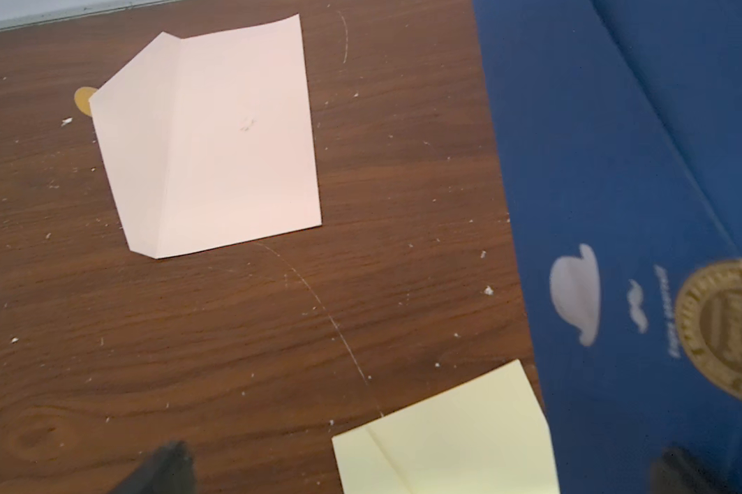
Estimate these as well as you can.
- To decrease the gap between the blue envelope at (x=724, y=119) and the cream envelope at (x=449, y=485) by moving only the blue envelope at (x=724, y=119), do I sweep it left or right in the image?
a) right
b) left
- b)
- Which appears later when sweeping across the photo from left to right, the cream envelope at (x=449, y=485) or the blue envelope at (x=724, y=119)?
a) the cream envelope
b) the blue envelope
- b)
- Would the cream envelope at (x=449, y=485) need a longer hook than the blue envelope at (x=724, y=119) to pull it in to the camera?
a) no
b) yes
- b)
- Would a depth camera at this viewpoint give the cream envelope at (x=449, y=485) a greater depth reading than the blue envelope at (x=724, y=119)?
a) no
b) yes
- b)
